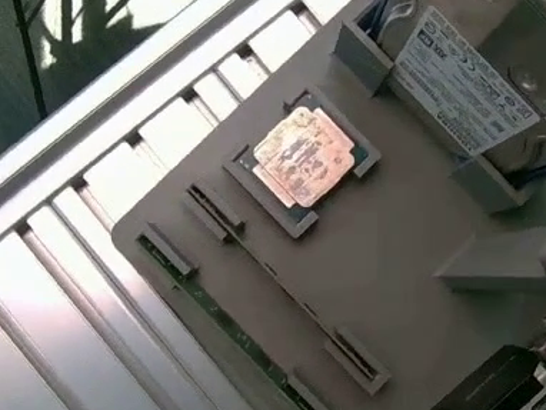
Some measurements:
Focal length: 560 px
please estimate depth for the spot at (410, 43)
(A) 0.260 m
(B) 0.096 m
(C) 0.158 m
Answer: (A) 0.260 m
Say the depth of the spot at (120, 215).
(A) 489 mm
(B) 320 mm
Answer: (B) 320 mm
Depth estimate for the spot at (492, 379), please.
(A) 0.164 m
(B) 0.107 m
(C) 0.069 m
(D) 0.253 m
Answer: (D) 0.253 m
